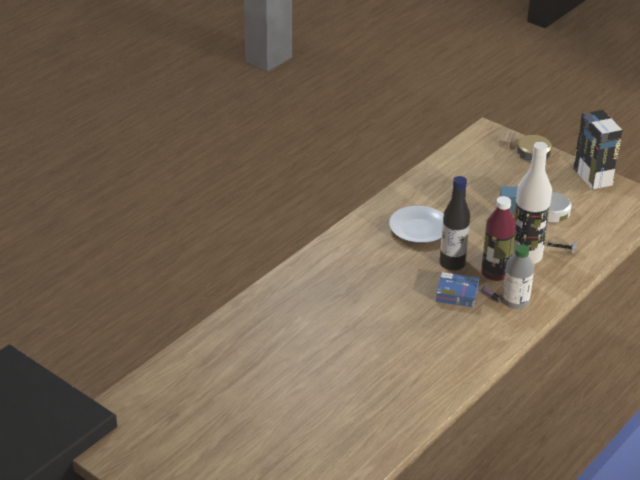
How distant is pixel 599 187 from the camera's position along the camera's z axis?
3.300 meters

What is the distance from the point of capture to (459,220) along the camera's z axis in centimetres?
295.2

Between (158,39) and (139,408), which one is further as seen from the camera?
(158,39)

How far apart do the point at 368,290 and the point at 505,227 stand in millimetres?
334

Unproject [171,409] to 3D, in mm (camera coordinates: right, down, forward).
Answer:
(-298, 340, 2676)

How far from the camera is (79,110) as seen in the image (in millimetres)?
5151

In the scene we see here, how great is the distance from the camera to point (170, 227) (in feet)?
14.987

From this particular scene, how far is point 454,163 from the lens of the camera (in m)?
3.379

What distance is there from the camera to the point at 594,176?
10.736 feet

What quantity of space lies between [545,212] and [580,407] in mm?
1107

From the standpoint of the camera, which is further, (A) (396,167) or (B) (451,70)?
(B) (451,70)

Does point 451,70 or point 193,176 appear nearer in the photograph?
point 193,176

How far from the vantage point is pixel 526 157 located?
337.9 centimetres

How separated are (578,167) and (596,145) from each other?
0.123m

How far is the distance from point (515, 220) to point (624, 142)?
2.150m

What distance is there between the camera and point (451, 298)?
293.3 centimetres

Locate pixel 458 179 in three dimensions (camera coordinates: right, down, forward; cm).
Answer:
(30.3, -13.2, 292.1)
